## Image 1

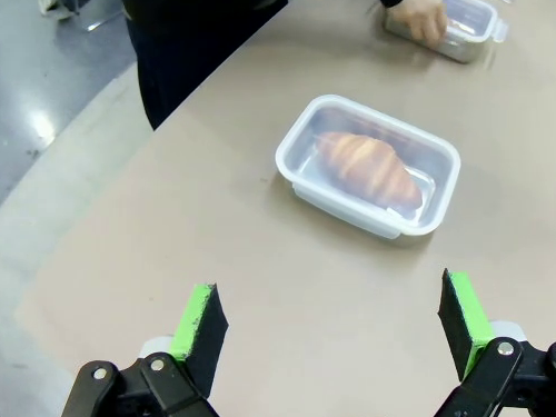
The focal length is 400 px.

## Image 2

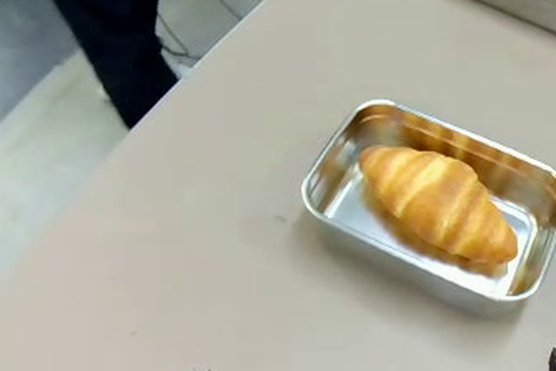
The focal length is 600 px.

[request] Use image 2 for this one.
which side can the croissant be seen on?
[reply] Right
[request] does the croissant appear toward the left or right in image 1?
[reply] Right
